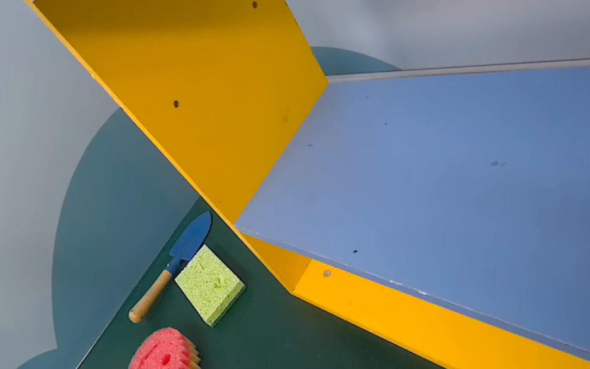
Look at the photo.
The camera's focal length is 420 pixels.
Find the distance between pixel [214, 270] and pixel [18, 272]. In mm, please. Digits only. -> 338
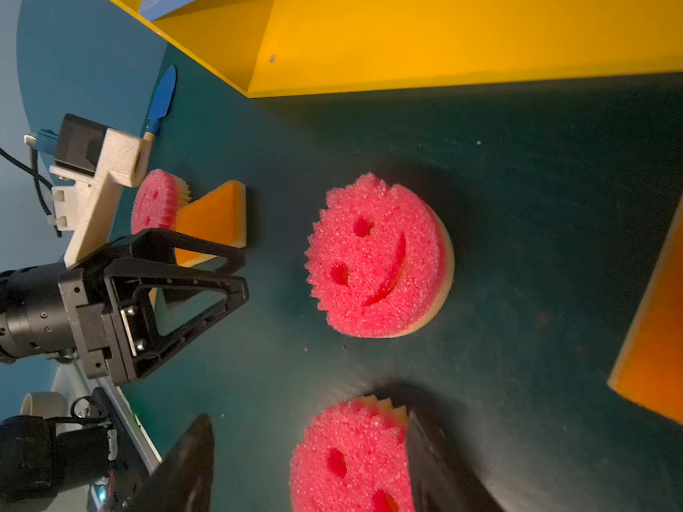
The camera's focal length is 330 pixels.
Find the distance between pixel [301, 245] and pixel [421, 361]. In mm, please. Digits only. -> 140
